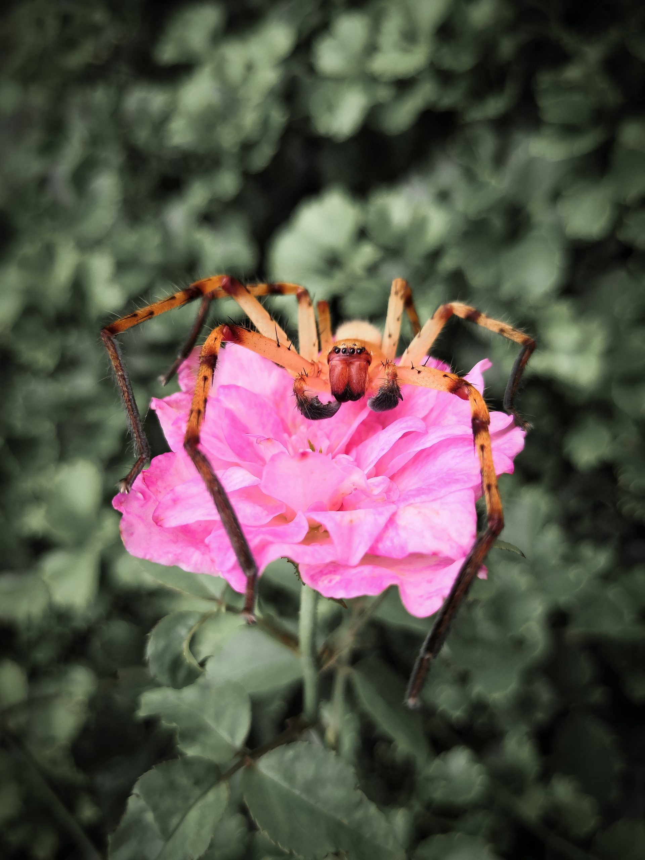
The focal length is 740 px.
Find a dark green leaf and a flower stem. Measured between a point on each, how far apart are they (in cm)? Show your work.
Dark green leaf: at (203, 716), depth ≈ 14.2 cm
Flower stem: at (309, 652), depth ≈ 14.2 cm
Difference across the image ≈ 2.4 cm
Depth difference = 14.2 − 14.2 = 0.0 cm
Distance = √(difference across the image² + depth difference²) = √(2.4² + 0.0²) = 2.4 cm
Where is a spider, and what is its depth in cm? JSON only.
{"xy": [338, 378], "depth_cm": 13.4}
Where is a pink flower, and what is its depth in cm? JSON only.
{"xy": [320, 485], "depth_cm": 11.6}
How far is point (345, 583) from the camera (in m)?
0.11
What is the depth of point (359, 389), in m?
0.13
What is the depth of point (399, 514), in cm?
11.4
